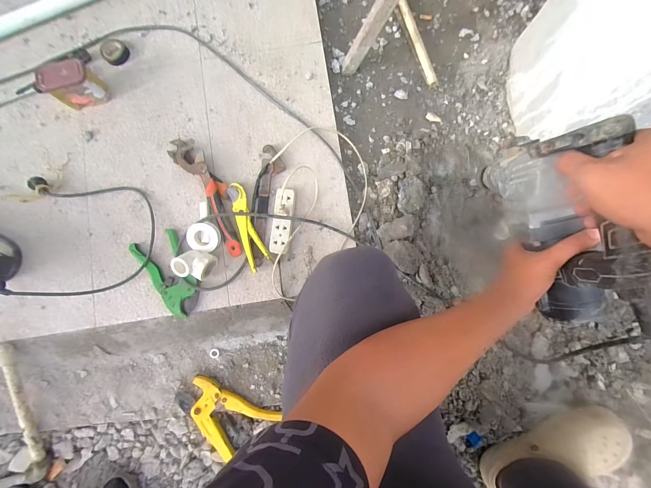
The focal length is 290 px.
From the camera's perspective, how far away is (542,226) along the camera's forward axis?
357 mm

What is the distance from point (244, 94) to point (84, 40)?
0.390 metres

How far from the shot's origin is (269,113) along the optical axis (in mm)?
677

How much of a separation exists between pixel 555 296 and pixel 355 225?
0.385 m

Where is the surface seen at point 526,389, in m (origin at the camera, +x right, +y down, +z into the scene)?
(0.436, 0.316, 0.622)

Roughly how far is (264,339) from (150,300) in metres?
0.267

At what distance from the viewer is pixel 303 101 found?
2.240 ft

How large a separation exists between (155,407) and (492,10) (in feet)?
4.132

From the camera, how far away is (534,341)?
622 mm

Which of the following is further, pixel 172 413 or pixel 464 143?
pixel 464 143

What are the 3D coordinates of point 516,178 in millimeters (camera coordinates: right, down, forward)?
(268, -92, 403)

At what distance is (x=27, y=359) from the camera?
633 millimetres

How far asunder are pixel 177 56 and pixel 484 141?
77.6 cm

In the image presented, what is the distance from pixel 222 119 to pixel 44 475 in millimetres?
900

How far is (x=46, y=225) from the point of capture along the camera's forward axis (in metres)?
0.635

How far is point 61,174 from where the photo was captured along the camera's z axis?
2.107ft

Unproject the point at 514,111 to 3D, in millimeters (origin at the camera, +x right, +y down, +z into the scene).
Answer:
(471, -330, 715)

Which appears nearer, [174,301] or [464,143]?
[174,301]

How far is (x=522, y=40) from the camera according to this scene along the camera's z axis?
0.670m

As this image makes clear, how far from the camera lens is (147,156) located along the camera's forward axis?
26.12 inches
